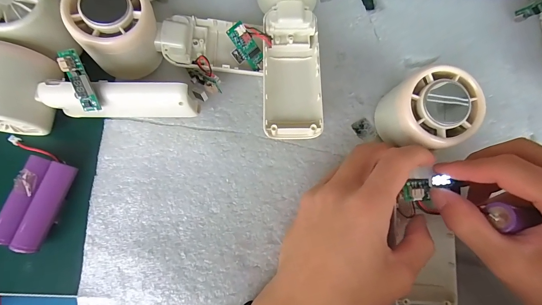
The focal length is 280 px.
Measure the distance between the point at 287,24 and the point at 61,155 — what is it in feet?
0.687

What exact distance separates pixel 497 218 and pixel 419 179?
48mm

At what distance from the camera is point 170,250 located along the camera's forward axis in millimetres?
212

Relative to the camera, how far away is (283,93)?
0.224 meters

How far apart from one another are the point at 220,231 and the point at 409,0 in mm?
267

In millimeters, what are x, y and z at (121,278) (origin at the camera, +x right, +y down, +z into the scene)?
(-111, 93, 210)

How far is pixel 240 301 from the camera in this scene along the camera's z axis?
8.11 inches

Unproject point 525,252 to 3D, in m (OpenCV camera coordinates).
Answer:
(0.137, 0.054, 0.153)

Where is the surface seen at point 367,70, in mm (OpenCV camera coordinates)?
(85, -72, 250)

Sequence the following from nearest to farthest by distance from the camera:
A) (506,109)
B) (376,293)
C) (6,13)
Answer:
1. (376,293)
2. (6,13)
3. (506,109)

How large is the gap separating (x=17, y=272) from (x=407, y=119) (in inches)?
11.75

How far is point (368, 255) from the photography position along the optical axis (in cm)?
15.7

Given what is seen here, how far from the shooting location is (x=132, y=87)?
7.59 inches

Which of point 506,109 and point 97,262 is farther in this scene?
point 506,109

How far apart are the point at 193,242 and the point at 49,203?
0.110 meters

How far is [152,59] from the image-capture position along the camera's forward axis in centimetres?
22.5

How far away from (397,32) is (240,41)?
0.144 meters

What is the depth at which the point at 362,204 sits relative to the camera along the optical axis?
0.534 feet

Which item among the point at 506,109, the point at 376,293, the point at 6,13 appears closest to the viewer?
the point at 376,293

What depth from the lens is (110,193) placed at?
0.714ft

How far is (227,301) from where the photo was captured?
20.7 centimetres

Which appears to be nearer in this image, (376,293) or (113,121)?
(376,293)
